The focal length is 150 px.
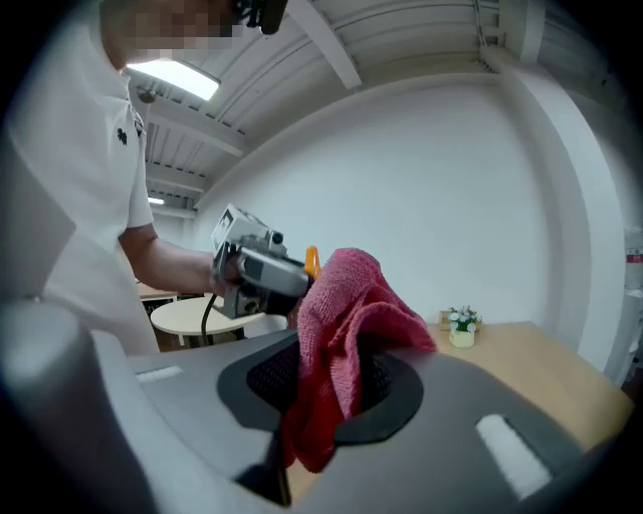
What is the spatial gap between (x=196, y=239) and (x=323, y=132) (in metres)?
3.437

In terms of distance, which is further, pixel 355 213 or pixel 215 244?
pixel 355 213

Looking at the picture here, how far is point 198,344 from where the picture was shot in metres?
0.881

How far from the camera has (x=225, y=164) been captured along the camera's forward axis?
7.125ft

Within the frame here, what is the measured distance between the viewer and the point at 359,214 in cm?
104.3

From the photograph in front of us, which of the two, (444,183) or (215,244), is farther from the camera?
(444,183)

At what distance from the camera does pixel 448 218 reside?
0.740 meters

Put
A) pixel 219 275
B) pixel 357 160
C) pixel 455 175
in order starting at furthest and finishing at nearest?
pixel 357 160 > pixel 455 175 > pixel 219 275

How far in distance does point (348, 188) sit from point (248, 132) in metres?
1.875

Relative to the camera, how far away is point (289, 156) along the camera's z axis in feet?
4.720

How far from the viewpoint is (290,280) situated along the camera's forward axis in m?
0.129

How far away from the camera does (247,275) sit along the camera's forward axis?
0.152 m

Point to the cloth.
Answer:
(340, 336)

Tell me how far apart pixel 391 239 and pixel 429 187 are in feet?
1.375

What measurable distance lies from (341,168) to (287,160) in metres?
0.688

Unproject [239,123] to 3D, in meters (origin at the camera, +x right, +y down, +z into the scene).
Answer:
(-1.141, -1.776, 1.532)

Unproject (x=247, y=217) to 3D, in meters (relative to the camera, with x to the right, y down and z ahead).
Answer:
(-0.103, -0.050, 0.190)

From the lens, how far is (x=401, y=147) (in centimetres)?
87.7
